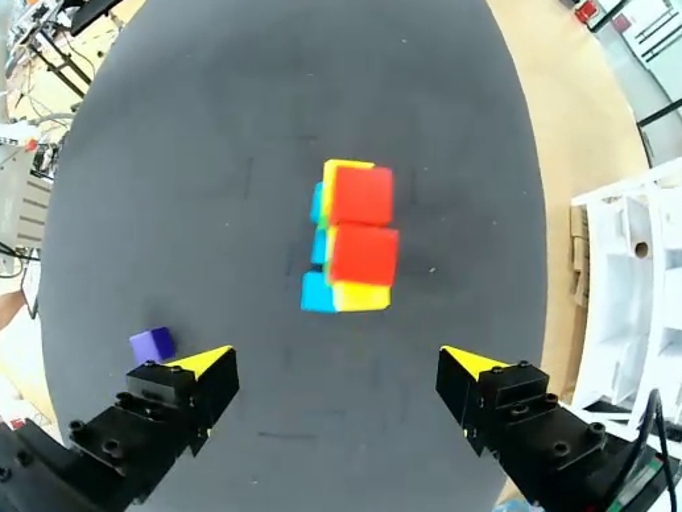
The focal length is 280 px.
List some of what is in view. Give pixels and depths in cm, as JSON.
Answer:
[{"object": "purple cube", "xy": [149, 346], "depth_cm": 20.0}, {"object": "red cubes", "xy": [363, 218], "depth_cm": 13.8}]

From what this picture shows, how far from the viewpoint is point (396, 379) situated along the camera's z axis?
24.7 centimetres

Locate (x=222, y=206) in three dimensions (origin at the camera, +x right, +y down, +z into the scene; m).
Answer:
(-0.114, -0.047, 0.248)

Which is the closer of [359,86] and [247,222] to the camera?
[247,222]

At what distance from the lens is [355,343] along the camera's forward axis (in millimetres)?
247

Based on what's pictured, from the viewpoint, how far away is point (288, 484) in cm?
22.5

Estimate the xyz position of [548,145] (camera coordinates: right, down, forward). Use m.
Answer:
(1.121, -0.599, 1.118)

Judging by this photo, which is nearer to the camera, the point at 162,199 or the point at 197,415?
the point at 197,415

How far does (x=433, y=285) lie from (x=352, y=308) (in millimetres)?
124

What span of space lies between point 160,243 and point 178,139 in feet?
0.379

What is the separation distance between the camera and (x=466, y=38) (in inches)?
11.59

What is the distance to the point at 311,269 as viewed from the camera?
0.819 ft

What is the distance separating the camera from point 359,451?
9.31 inches

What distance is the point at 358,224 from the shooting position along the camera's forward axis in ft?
0.455

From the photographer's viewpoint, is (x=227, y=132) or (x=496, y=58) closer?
(x=227, y=132)

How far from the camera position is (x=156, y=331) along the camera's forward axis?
0.696 ft

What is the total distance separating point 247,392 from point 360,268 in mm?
187

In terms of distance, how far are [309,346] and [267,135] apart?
210 mm
